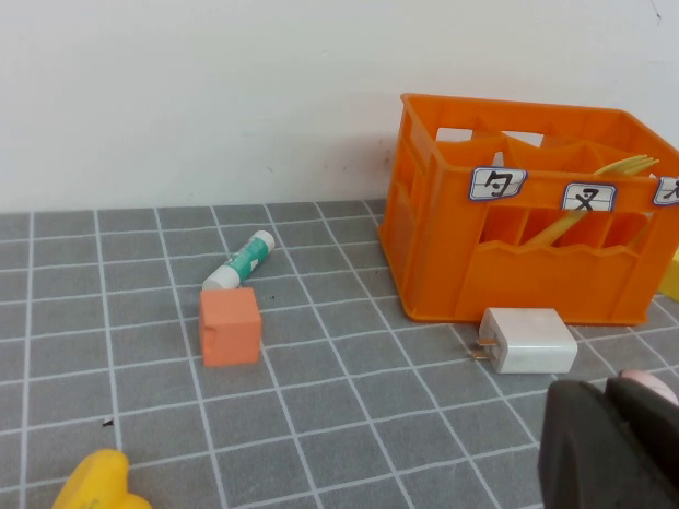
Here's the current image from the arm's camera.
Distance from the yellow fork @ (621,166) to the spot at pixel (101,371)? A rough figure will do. About 378 millimetres apart.
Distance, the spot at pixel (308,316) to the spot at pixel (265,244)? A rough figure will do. The distance is about 88 millimetres.
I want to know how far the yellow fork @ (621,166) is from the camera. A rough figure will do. 462 millimetres from the camera.
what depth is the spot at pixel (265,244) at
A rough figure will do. It's 559 millimetres away.
